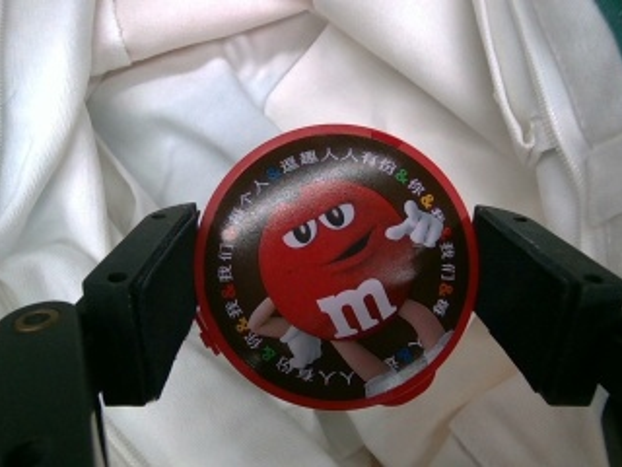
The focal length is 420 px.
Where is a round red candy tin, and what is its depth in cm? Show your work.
Pixel: (337, 275)
Opposite edges: (337, 125), (337, 407)
Size in pixels = 407 − 125 = 282 px
Actual size ≈ 5.7 cm
Depth = focal length × actual size ÷ size in pixels = 420 × 5.7 ÷ 282 = 8.5 cm
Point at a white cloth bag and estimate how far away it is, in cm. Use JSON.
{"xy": [84, 109], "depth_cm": 17.4}
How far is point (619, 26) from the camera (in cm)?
12.1
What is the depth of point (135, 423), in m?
0.141
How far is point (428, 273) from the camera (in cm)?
8.6
